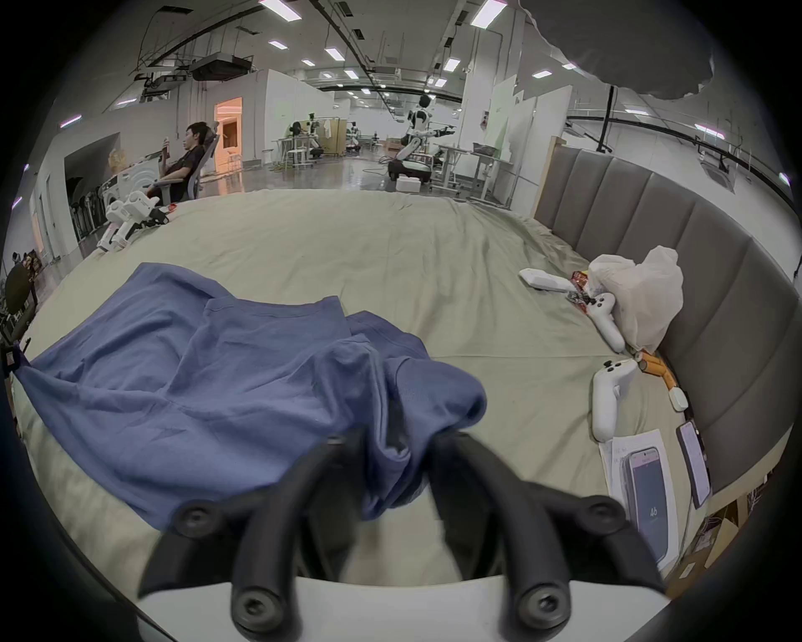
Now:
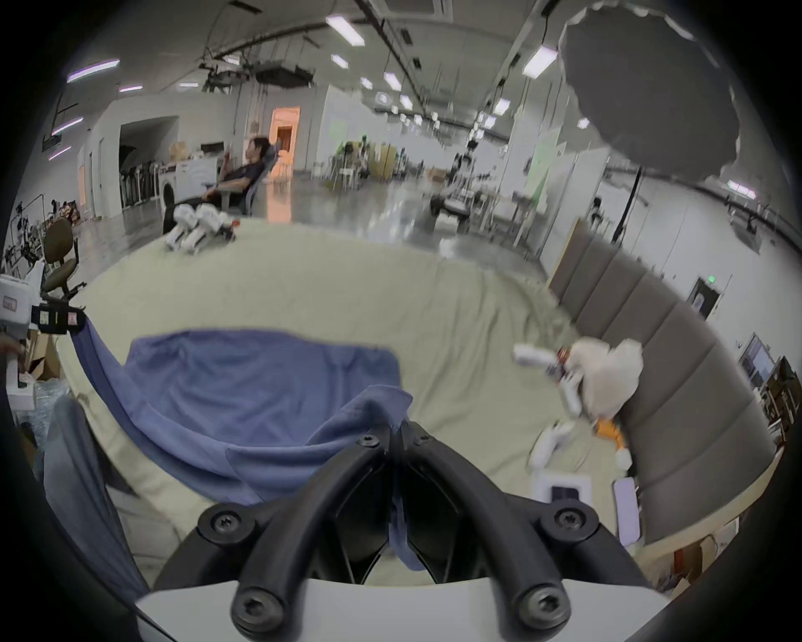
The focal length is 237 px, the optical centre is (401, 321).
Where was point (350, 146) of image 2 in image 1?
[298, 125]
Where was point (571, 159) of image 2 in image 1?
[531, 105]
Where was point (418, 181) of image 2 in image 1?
[374, 151]
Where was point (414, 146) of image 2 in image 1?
[365, 119]
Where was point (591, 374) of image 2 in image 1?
[627, 292]
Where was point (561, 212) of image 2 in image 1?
[527, 157]
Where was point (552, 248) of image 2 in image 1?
[522, 195]
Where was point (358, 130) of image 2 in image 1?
[305, 109]
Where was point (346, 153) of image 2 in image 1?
[295, 134]
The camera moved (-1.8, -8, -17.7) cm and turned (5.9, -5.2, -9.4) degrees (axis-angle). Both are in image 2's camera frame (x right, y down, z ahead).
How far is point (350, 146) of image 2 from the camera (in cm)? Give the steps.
Match in image 1: (298, 125)
Lens distortion: too large to triangulate
Depth by eye: about 491.2 cm
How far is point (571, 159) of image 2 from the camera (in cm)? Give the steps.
Match in image 1: (531, 105)
Lens distortion: too large to triangulate
Depth by eye: about 221.2 cm
